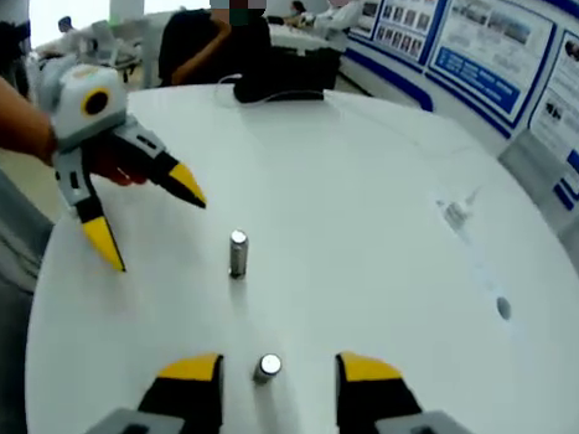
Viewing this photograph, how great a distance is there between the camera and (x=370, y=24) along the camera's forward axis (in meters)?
2.833

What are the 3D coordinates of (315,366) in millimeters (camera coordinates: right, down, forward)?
(23, 127, 197)

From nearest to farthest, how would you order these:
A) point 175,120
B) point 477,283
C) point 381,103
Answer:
point 477,283, point 175,120, point 381,103

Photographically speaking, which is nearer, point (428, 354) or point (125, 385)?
point (125, 385)

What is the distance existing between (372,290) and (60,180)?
32.1cm

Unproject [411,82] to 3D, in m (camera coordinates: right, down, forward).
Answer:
(1.348, -1.507, 2.402)

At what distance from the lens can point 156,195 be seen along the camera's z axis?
0.301m

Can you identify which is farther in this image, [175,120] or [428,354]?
[175,120]

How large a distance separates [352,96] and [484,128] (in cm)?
177.8

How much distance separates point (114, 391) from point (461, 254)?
45.4cm

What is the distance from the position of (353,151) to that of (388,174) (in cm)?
7.6

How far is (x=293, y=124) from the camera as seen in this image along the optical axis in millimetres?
491

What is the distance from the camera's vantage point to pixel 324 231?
0.308 m

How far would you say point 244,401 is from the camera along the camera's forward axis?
0.545 ft

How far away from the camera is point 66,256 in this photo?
21.3cm

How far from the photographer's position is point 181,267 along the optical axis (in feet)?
0.788

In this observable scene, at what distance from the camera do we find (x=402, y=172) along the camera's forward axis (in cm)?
44.6

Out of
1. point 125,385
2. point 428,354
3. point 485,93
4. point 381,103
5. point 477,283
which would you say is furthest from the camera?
point 485,93

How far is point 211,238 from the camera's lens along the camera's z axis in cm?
27.2

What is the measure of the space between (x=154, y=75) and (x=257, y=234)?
106.6cm

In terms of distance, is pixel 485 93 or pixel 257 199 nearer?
pixel 257 199

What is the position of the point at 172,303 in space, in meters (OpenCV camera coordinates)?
(-0.106, 0.078, 0.213)

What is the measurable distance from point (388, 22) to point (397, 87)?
0.968 meters
